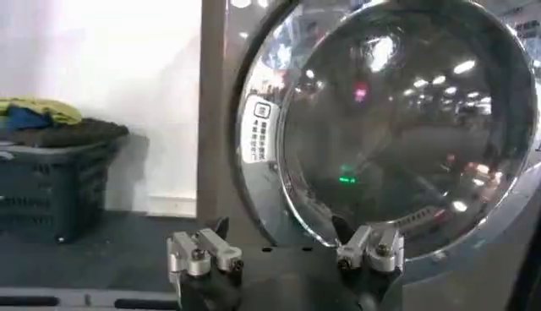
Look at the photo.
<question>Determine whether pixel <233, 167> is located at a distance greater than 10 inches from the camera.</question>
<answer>yep</answer>
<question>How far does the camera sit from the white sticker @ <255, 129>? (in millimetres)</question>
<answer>Somewhere near 437 millimetres.</answer>
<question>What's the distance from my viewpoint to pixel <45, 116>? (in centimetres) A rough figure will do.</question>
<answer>It's roughly 88 centimetres from the lens.</answer>
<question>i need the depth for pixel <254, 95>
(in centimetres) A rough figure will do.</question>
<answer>Looks like 42 centimetres.</answer>
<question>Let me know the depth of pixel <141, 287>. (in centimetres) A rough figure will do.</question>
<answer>Around 81 centimetres.</answer>
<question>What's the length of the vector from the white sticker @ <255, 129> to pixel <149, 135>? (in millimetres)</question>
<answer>It's about 881 millimetres.</answer>
